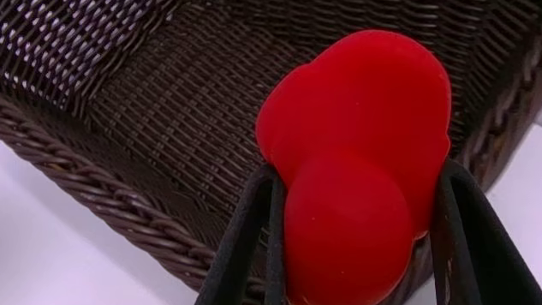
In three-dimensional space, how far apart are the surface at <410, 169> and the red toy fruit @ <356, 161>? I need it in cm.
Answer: 1.1 cm
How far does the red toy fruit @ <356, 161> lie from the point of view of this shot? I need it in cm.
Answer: 10.3 cm
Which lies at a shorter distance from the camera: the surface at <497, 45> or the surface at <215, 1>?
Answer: The surface at <497, 45>
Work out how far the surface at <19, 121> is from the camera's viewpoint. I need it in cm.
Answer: 25.5 cm
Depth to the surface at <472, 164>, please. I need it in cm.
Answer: 19.2 cm
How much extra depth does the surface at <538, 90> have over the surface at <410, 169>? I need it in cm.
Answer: 9.5 cm
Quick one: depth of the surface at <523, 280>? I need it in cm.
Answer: 8.1 cm
